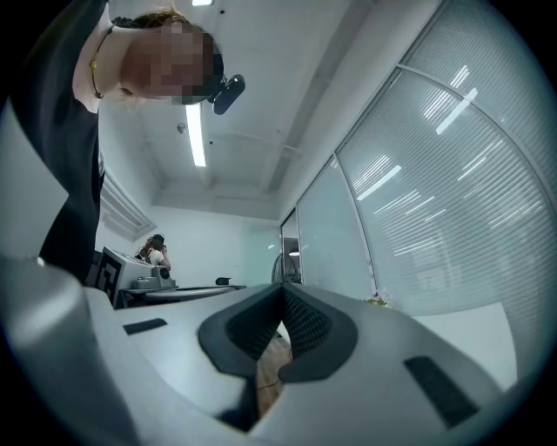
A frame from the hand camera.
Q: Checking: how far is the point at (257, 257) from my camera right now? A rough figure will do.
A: 245 centimeters
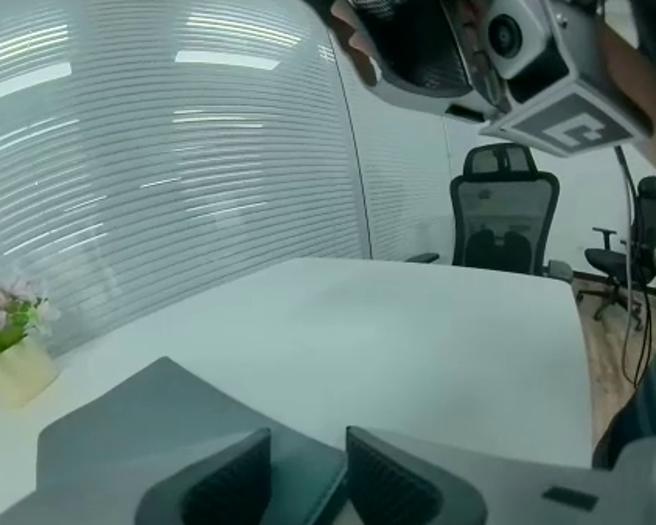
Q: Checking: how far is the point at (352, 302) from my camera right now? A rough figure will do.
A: 31 centimeters
